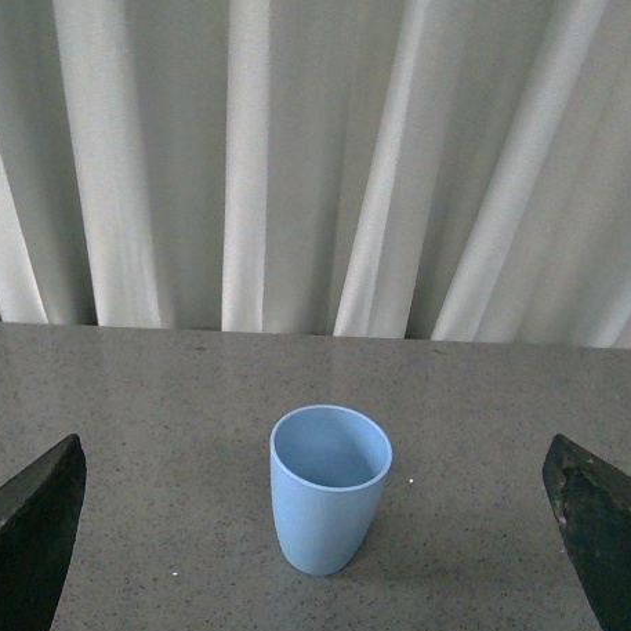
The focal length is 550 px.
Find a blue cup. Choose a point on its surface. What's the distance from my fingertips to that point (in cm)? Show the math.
Where the fingertips would meet: at (305, 455), depth ≈ 10.2 cm
Blue cup: at (330, 452), depth ≈ 40.5 cm
Forward = object depth - fingertip depth = 40.5 - 10.2 = 30.3 cm
Right of the fingertips ≈ 4.5 cm
Down from the fingertips ≈ 6.1 cm
Total distance = sqrt(forward^2 + right^2 + down^2) = sqrt(30.3^2 + 4.5^2 + 6.1^2) = 31.2 cm
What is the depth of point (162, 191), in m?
0.591
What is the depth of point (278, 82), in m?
0.504
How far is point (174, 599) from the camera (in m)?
0.373
